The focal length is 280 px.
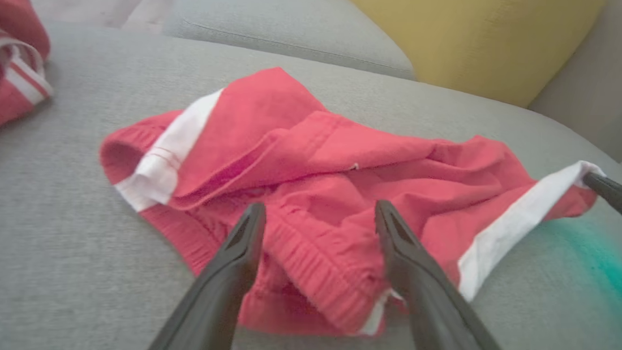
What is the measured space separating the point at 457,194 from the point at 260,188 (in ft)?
0.43

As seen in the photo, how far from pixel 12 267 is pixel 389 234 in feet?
0.53

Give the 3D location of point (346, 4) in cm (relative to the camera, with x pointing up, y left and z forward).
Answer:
(51.9, -10.7, 85.1)

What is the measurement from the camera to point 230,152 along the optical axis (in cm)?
14.8

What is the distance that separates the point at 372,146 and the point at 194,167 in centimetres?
10.1

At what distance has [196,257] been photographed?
0.14m

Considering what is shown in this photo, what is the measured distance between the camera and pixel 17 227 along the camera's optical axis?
0.420ft

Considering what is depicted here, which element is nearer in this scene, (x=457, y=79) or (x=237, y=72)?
(x=237, y=72)

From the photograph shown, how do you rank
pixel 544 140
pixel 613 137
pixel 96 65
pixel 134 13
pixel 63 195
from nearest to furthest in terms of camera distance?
1. pixel 63 195
2. pixel 96 65
3. pixel 544 140
4. pixel 613 137
5. pixel 134 13

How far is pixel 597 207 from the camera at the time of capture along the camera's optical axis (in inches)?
11.56

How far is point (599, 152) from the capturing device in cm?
46.8

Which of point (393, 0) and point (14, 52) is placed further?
point (393, 0)

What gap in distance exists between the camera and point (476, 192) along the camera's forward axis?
0.19 meters

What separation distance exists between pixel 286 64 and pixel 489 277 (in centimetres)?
30.4

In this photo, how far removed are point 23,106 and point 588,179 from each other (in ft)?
1.34

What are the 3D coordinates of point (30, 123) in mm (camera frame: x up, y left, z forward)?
(33, 177, 173)

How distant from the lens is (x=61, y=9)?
1.15 meters

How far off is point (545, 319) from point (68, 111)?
0.35m

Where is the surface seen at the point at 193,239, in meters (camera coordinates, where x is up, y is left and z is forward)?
(-0.033, 0.059, 0.140)

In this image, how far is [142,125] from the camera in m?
0.15

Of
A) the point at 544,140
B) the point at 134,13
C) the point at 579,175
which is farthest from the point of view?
the point at 134,13

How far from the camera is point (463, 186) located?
19.0 cm

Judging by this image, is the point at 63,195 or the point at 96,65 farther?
the point at 96,65
